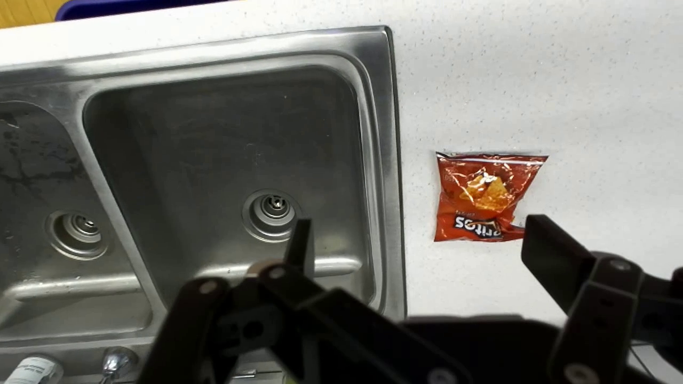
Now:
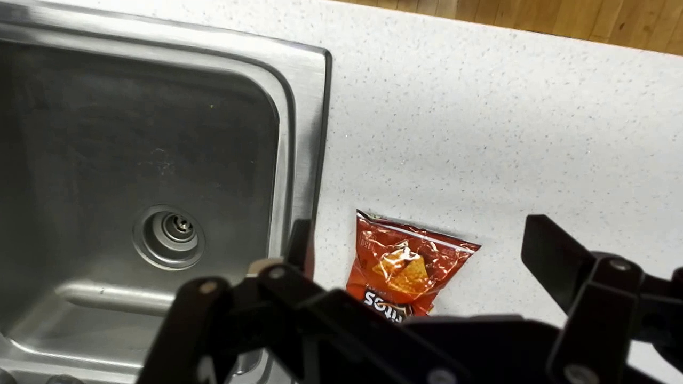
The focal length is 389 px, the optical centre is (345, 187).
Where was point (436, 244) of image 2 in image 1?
[509, 164]
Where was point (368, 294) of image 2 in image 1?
[458, 219]
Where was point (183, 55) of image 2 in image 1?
[271, 62]
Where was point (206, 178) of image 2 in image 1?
[292, 159]
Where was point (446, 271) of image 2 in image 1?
[522, 184]
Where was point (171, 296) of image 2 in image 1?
hidden
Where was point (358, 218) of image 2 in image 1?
[439, 159]
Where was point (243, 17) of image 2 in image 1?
[312, 18]
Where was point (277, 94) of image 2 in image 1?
[352, 74]
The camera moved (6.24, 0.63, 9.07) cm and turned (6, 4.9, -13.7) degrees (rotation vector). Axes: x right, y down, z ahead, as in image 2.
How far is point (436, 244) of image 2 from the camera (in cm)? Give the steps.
Match in image 1: (509, 164)
Lens distortion: small
Without the rotation = (509, 164) rotated by (-6, -4.9, 13.7) degrees = (468, 239)
Parallax in x = 468 - 436 = 32 px
Pixels from centre = 468 - 345 = 123 px
Depth = (focal length * move right - pixels from centre * move ahead) / parallax = (389 * 6.24 - 123 * 9.07) / 32 = (2427.36 - 1115.61) / 32 = 1311.75 / 32 = 41.0 cm
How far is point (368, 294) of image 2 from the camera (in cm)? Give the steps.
Match in image 1: (458, 219)
Lens distortion: small
Without the rotation = (458, 219) rotated by (-6, -4.9, 13.7) degrees = (409, 281)
Parallax in x = 409 - 368 = 41 px
Pixels from centre = 409 - 345 = 64 px
Depth = (focal length * move right - pixels from centre * move ahead) / parallax = (389 * 6.24 - 64 * 9.07) / 41 = (2427.36 - 580.48) / 41 = 1846.88 / 41 = 45.0 cm
